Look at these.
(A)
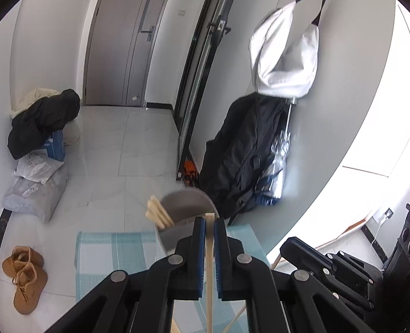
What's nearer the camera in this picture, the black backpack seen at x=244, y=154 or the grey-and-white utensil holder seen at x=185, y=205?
The grey-and-white utensil holder is closer to the camera.
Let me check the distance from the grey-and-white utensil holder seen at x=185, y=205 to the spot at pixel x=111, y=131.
Roughly 159.1 centimetres in a straight line.
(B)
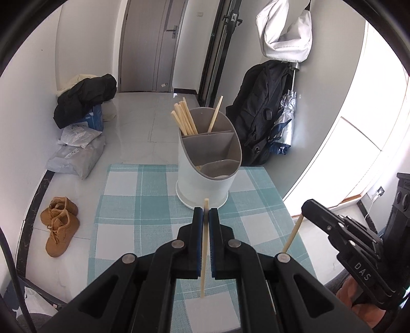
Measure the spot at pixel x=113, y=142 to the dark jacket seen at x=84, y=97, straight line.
Roughly 45.5 centimetres in a straight line.
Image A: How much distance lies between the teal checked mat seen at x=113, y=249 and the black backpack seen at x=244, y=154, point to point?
Roughly 41.2 centimetres.
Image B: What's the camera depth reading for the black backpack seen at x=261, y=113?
It's about 47.7 centimetres away.
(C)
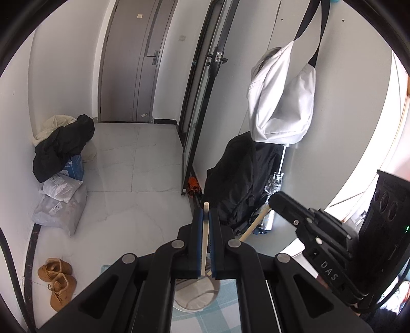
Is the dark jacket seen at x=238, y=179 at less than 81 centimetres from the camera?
Yes.
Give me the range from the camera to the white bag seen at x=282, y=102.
Roughly 38.5 centimetres from the viewpoint.
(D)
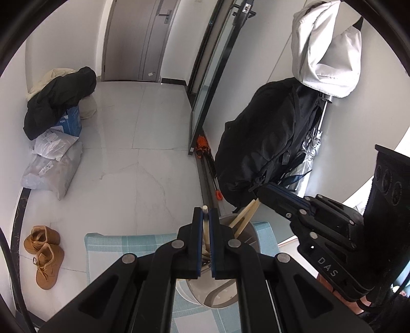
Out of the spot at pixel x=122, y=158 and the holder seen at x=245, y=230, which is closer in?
That's the holder seen at x=245, y=230.
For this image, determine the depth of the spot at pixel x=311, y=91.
Its depth is about 30.1 centimetres.
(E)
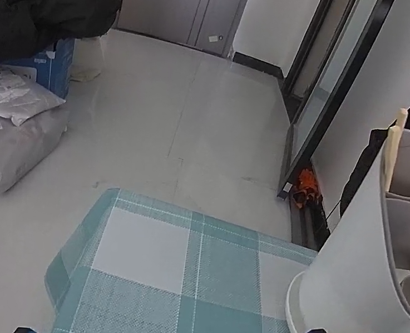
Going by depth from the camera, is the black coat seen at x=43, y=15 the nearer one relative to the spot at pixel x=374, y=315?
No.
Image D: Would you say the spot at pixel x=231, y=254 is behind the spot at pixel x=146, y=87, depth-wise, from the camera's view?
No.
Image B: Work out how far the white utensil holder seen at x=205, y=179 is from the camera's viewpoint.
I'd say 25.1 centimetres.
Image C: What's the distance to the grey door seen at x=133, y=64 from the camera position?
Somewhere near 158.8 centimetres.
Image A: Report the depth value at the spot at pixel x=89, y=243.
Roughly 32.4 centimetres from the viewpoint.
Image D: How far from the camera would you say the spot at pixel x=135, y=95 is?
Roughly 150.1 centimetres.
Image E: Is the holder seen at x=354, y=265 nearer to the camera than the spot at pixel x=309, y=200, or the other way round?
Closer: the holder seen at x=354, y=265
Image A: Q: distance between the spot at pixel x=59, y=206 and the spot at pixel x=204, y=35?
Around 193.0 centimetres.
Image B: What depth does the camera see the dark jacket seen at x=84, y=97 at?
Estimated at 70.6 centimetres.
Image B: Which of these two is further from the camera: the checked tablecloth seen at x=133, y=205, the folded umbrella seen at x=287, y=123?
The folded umbrella is further away.
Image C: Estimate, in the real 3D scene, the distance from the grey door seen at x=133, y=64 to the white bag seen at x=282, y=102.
Around 211.8 centimetres, point to point.
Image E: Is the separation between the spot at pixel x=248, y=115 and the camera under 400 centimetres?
Yes.
